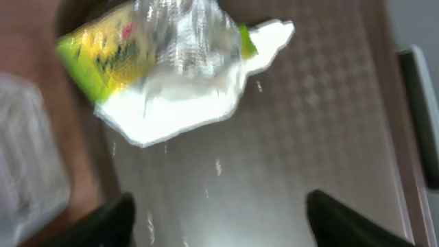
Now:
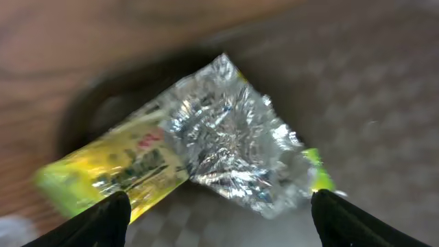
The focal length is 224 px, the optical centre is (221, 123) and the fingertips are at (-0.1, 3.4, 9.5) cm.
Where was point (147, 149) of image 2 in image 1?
[129, 36]
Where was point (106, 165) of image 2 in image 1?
[101, 45]
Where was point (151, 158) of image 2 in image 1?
[131, 44]
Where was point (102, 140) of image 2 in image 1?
[97, 26]
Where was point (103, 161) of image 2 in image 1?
[99, 42]
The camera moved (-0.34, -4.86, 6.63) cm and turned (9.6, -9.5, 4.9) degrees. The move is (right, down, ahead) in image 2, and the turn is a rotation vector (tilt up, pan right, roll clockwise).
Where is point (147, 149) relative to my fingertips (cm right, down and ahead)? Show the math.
Match in image 1: (129, 36)
Lens distortion: small
Corrected for the turn = (129, 36) rotated by (-9.6, 9.5, -4.9) degrees = (168, 86)
Disparity in y = 86 - 149 = -63 px
Pixels from centre = 86 - 123 = -37 px
Depth = (focal length * move down - pixels from centre * move ahead) / disparity = (224 * (-4.86) - (-37) * 6.63) / (-63) = (-1088.64 - (-245.31)) / (-63) = -843.33 / (-63) = 13.4 cm
Right of the camera = (x - centre x) * depth / focal length = (147 - 221) * 13.4 / 224 = -4.4 cm
Down from the camera = (y - centre y) * depth / focal length = (149 - 123) * 13.4 / 224 = 1.6 cm
Offset = (right, down, depth) - fingertips = (-4.4, 1.6, 13.4) - (-0.1, 3.4, 9.5) = (-4.3, -1.8, 3.9) cm
If I closed now, would that point be between the fingertips? no
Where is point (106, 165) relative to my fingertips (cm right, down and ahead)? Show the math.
Match in image 1: (101, 45)
Lens distortion: small
Corrected for the turn = (101, 45) rotated by (-9.6, 9.5, -4.9) degrees = (145, 97)
Disparity in y = 97 - 165 = -68 px
Pixels from centre = 97 - 123 = -26 px
Depth = (focal length * move down - pixels from centre * move ahead) / disparity = (224 * (-4.86) - (-26) * 6.63) / (-68) = (-1088.64 - (-172.38)) / (-68) = -916.26 / (-68) = 13.5 cm
Right of the camera = (x - centre x) * depth / focal length = (106 - 221) * 13.5 / 224 = -6.9 cm
Down from the camera = (y - centre y) * depth / focal length = (165 - 123) * 13.5 / 224 = 2.5 cm
Offset = (right, down, depth) - fingertips = (-6.9, 2.5, 13.5) - (-0.1, 3.4, 9.5) = (-6.8, -0.9, 4.0) cm
If I closed now, would that point be between the fingertips? no
